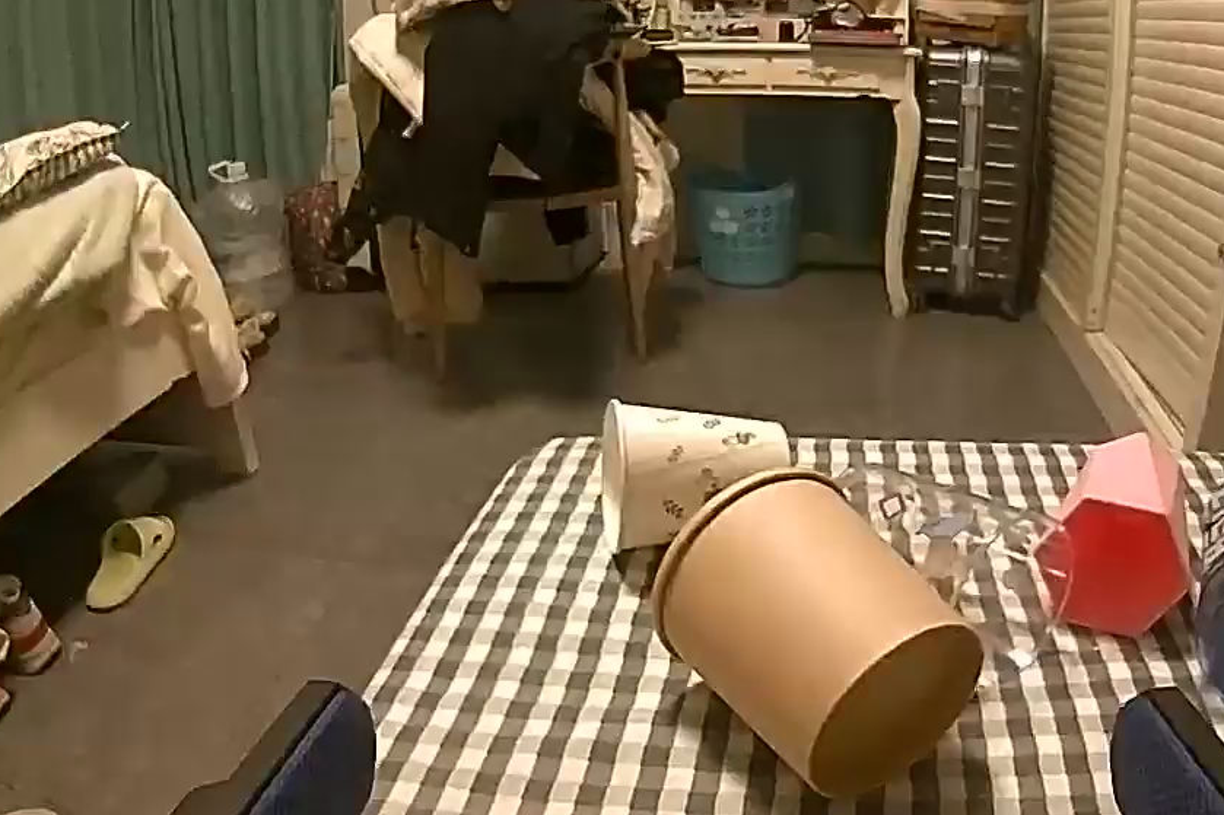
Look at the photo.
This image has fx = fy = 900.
In a Cartesian frame with y pointing up over the image, would subtracting the y of the brown paper cup at x=778, y=594 from the y of the white printed paper cup at x=665, y=461 give a negative or positive number?
(1) positive (2) negative

1

Zoomed in at the top of this image and scrolling down, which of the brown paper cup at x=778, y=594 or the white printed paper cup at x=665, y=461 comes into view first?
(1) the brown paper cup (2) the white printed paper cup

2

